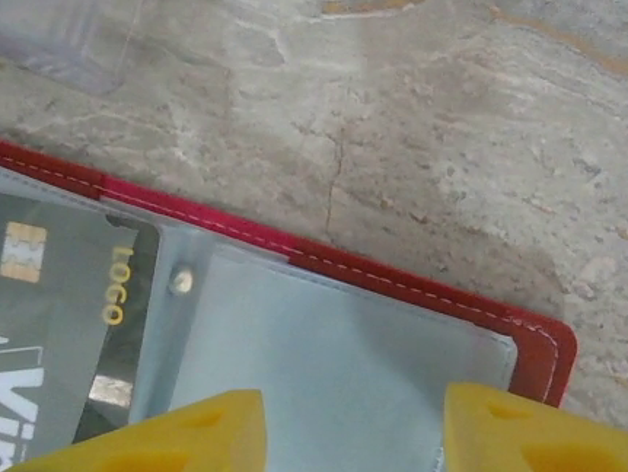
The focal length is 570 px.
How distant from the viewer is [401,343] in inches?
4.59

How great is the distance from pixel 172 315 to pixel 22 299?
3.0 centimetres

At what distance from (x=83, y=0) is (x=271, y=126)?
50 mm

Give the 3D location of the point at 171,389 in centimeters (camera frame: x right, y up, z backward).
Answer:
(-2.8, -3.1, -11.7)

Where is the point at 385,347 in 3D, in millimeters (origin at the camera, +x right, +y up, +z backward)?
(15, -23, -117)

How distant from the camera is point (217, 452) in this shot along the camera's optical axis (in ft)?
0.237

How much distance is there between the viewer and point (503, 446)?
7.0 cm

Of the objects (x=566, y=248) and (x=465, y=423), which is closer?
(x=465, y=423)

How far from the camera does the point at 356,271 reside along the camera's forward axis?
0.117 metres

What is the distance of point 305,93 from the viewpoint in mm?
118

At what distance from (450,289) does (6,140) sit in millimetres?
102

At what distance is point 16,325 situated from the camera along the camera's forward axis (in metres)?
0.118

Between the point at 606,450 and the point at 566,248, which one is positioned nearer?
the point at 606,450

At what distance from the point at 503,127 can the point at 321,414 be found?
0.229 feet

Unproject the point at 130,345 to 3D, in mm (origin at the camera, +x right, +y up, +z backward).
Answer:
(-36, -21, -115)

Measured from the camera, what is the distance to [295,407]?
4.78 inches

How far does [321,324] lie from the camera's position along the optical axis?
0.390ft

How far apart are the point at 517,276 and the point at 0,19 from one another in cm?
12.5

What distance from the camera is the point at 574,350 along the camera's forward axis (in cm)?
11.1

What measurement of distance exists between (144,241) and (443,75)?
0.068 m

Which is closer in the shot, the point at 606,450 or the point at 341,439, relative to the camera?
the point at 606,450
